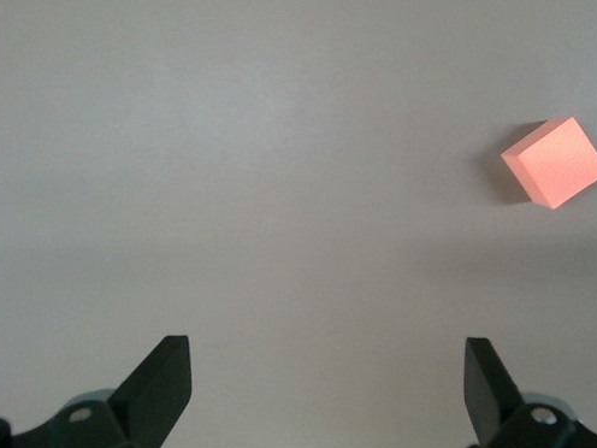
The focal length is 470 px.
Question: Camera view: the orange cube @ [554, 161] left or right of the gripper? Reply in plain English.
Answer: With the gripper as reference, the orange cube @ [554, 161] sits to the right.

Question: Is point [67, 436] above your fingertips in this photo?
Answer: No.

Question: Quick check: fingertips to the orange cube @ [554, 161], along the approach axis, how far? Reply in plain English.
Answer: In the gripper's forward direction, the gap from the tips to the orange cube @ [554, 161] measures 10.4 inches.

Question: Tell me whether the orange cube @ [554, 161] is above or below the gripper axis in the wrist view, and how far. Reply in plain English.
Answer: For the arm to point straight at the orange cube @ [554, 161], its up/down shift in the gripper's own frame is 2.5 inches up.

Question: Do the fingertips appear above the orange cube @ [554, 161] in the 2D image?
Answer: No.

